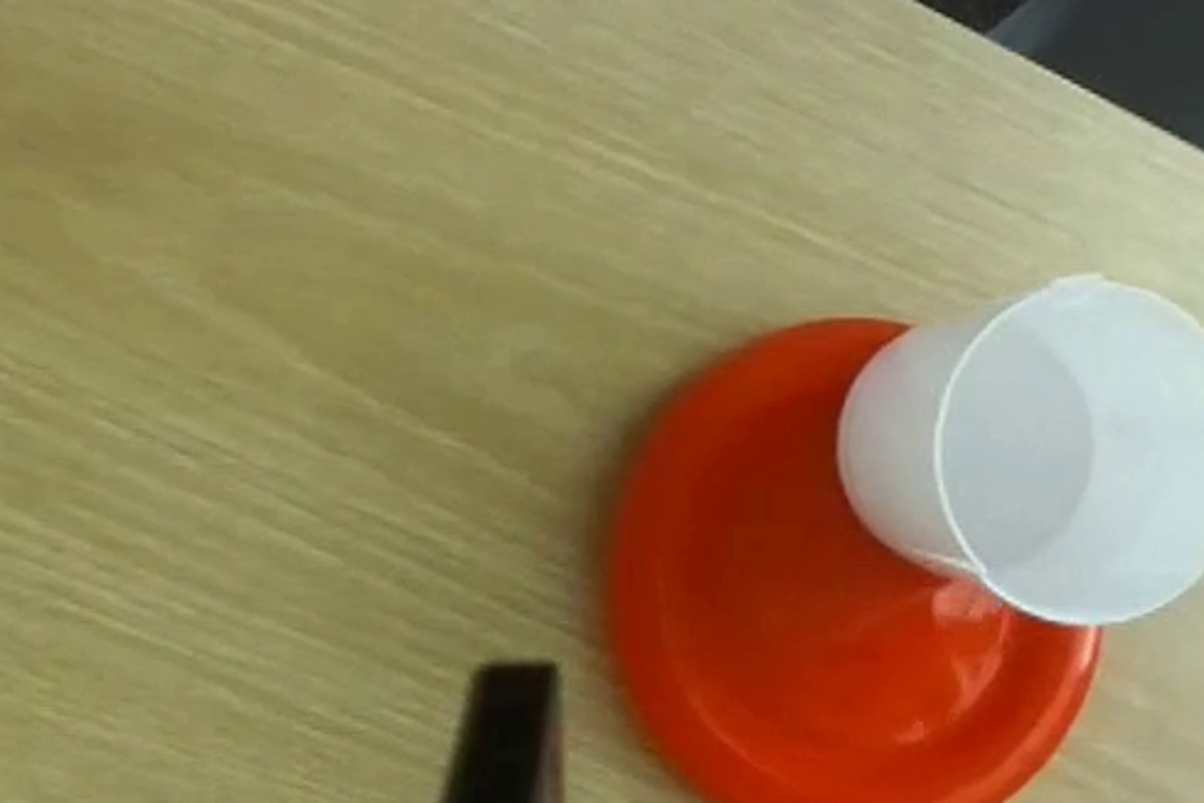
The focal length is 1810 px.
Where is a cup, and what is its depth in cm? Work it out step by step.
Pixel: (1059, 444)
Endpoints: (962, 577), (1157, 295)
Size in the image = sqrt((1157 - 962)**2 + (577 - 295)**2) = 343 px
Actual size ~ 7.6 cm
Depth = focal length * actual size / size in the image = 1810 * 7.6 / 343 = 40.1 cm
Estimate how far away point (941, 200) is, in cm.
49.2
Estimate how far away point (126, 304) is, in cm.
41.6
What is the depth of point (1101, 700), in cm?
48.9
